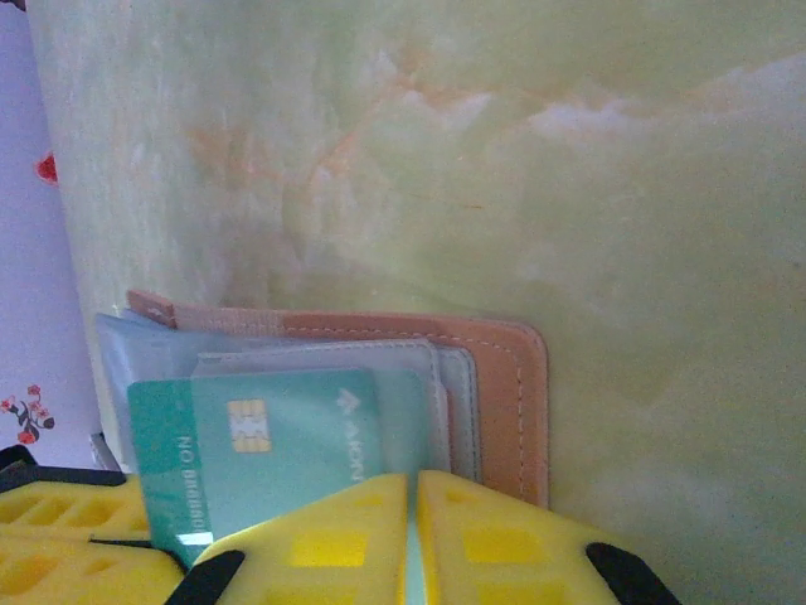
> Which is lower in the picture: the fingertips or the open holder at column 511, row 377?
the fingertips
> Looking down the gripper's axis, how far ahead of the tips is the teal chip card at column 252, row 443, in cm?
1.1
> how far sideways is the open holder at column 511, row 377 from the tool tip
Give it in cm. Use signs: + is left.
-1.6
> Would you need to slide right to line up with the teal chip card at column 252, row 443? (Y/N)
N
